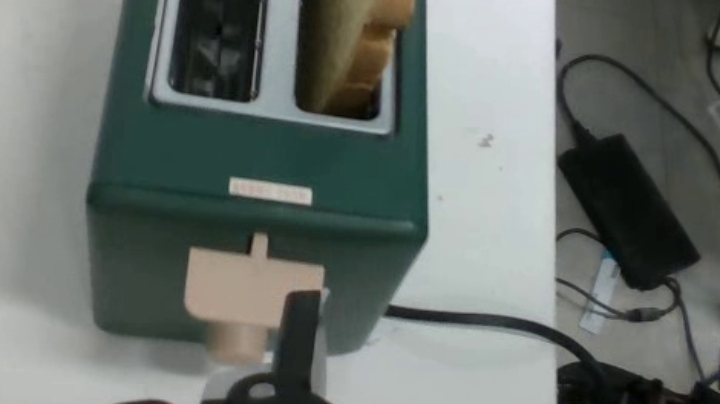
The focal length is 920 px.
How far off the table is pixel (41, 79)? Pixel (41, 79) is 0 mm above the table.
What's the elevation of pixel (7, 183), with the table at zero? Pixel (7, 183) is 0 mm above the table.
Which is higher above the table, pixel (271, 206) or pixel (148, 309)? The one that's higher is pixel (271, 206).
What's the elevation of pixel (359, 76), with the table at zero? Pixel (359, 76) is 159 mm above the table.
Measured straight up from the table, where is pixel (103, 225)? Relative to the table, the height of pixel (103, 225) is 138 mm.
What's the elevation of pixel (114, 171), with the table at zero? Pixel (114, 171) is 158 mm above the table.
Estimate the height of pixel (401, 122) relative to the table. Pixel (401, 122) is 160 mm above the table.
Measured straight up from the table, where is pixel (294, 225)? Relative to the table, the height of pixel (294, 225) is 155 mm.
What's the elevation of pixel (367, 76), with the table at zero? Relative to the table, the height of pixel (367, 76) is 160 mm.
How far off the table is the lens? The camera is 460 mm above the table.
